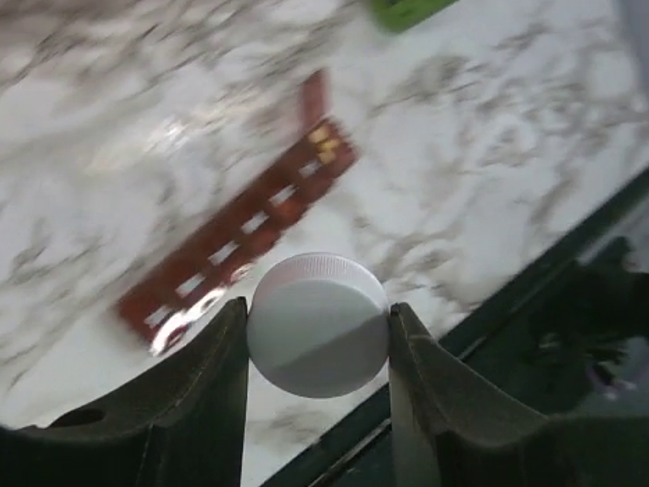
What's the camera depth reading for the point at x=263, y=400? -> approximately 38.2 centimeters
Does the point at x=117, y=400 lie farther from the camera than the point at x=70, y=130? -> no
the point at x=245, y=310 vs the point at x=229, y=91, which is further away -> the point at x=229, y=91
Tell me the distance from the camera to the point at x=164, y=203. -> approximately 35.4 centimeters
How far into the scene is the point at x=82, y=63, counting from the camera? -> approximately 33.4 centimeters
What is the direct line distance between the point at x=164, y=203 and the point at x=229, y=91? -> approximately 9.4 centimeters
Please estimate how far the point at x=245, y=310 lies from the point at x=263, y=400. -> approximately 26.4 centimeters
